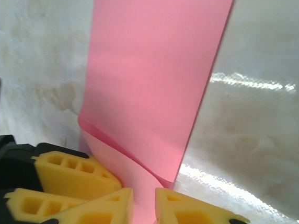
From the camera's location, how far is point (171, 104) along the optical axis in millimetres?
116

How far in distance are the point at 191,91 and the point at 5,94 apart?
0.271 metres

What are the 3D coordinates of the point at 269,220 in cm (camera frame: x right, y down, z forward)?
(5.5, 5.0, 9.3)

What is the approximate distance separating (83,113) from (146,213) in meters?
0.091

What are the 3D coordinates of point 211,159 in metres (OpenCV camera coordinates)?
(0.032, 0.025, 0.106)

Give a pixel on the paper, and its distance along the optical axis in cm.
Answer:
[154,80], 12.0 cm

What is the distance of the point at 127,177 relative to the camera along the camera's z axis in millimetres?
147

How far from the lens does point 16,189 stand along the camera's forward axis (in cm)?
11.3

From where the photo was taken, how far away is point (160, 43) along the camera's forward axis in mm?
114

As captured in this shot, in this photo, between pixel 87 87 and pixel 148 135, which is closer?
pixel 148 135

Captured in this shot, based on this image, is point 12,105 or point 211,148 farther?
point 12,105

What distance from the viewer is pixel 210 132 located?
10.4 centimetres

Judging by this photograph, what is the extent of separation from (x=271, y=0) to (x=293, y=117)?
1.83 inches

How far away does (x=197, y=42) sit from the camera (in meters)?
0.102

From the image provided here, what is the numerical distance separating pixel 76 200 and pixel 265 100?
11.3 cm

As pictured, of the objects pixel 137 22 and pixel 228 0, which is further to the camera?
pixel 137 22

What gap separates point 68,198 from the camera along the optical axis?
0.386 feet

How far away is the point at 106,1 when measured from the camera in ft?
0.438
